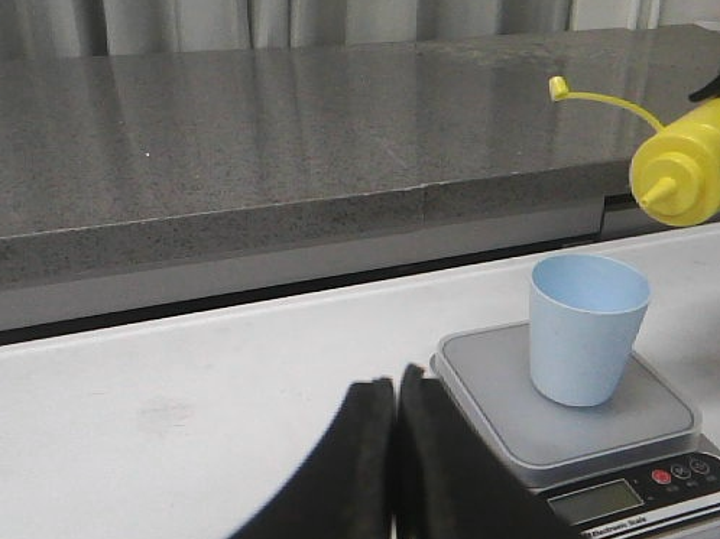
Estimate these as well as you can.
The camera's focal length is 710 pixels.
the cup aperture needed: 67 millimetres
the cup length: 101 millimetres
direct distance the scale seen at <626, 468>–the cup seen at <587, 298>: 114 millimetres
